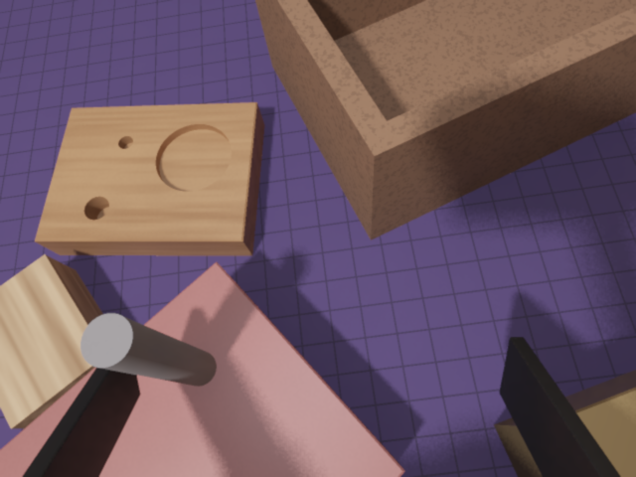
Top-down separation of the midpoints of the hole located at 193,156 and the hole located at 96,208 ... 4 centimeters
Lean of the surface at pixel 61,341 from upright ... 90 degrees
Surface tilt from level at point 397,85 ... 0 degrees
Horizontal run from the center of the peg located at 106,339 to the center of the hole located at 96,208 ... 7 centimeters
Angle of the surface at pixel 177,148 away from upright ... 90 degrees
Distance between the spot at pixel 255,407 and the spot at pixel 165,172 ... 9 centimeters
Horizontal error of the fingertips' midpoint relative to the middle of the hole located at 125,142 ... 11 centimeters
